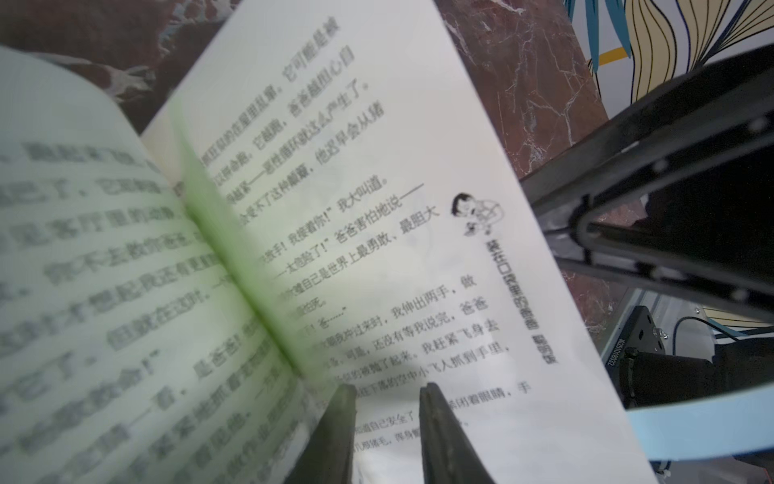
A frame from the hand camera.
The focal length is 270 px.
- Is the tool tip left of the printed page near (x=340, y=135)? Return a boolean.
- false
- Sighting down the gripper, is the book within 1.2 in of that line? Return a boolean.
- false
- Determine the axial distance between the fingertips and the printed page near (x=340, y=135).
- 0.9 in
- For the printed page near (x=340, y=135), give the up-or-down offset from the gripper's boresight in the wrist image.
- up: 3.1 in
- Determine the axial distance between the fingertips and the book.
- 0.9 in
